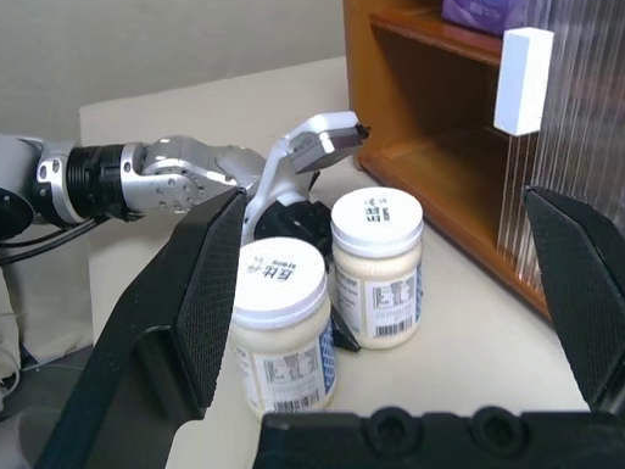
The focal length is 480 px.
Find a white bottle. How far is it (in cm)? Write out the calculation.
Position in the image: (375, 219)
Endpoints: (377, 188), (377, 347)
Apparent size = 347 − 188 = 159 px
Physical size ≈ 10.2 cm
Distance = focal length × physical size ÷ apparent size = 480 × 10.2 ÷ 159 = 30.8 cm
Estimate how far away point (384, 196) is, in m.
0.303
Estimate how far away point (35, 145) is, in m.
0.357
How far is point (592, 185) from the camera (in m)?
0.258
